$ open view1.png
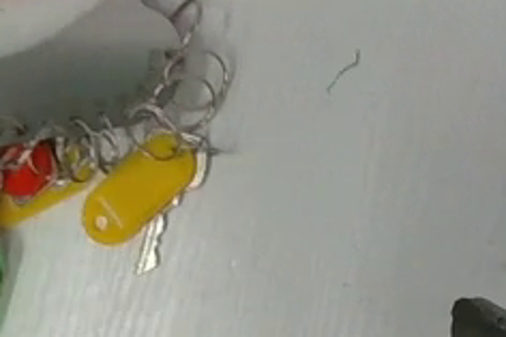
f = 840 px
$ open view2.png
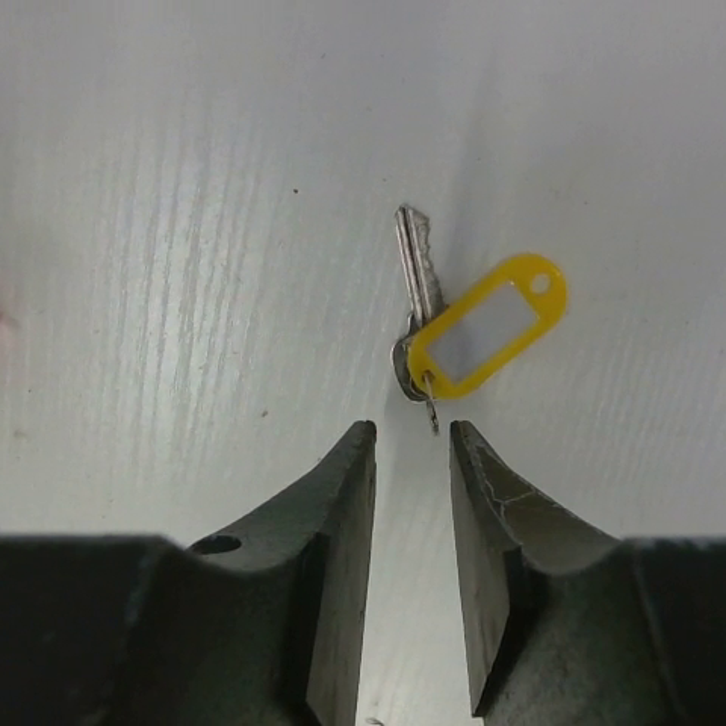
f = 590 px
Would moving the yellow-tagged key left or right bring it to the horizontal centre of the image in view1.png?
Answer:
right
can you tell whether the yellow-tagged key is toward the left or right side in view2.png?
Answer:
right
